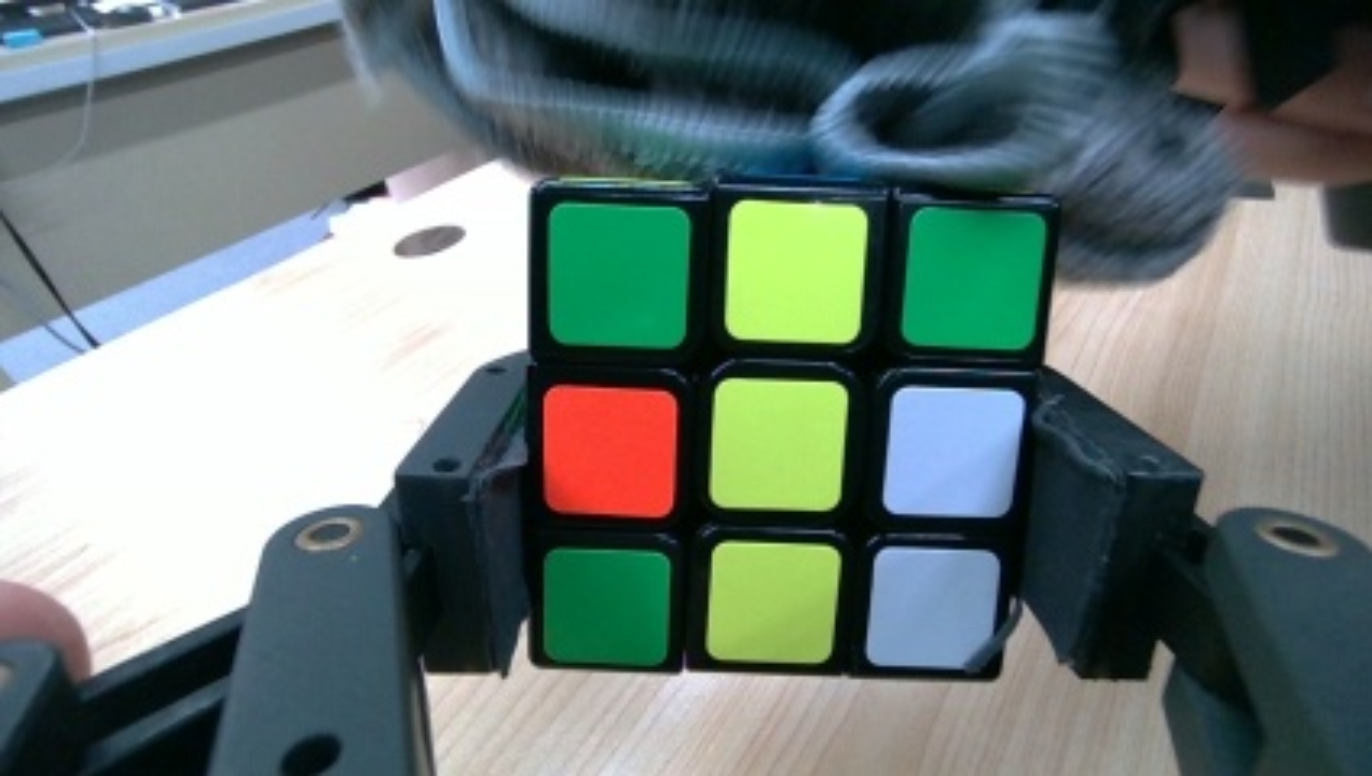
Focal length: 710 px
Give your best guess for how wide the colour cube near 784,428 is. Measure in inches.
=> 2.4 in
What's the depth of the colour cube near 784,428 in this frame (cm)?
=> 8.4 cm
